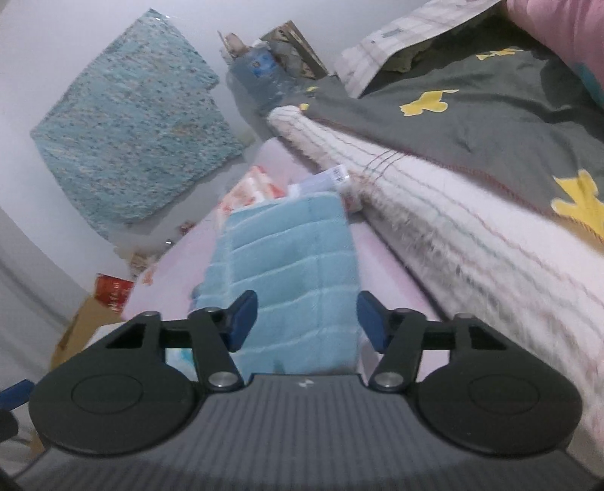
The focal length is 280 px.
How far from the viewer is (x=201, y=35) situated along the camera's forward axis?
4.303 feet

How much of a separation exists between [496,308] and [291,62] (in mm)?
1669

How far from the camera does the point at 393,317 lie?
0.091 m

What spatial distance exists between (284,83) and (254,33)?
1.387 ft

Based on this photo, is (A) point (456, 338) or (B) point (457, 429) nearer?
(B) point (457, 429)

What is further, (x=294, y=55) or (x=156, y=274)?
(x=294, y=55)

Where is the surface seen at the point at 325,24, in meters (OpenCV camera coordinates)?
(0.131, -1.330, 1.438)

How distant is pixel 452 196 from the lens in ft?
0.524

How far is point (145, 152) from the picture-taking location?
1539mm

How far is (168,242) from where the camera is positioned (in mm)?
1851

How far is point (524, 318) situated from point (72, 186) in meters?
2.222

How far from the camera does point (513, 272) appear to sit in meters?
0.111

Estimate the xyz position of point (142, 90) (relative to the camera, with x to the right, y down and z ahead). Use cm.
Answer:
(-101.4, -87.9, 136.3)

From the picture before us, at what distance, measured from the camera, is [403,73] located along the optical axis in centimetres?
35.0

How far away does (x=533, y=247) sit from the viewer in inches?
4.22

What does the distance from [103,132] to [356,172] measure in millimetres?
1872

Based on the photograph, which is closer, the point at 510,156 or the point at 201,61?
the point at 510,156

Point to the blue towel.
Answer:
(290, 264)
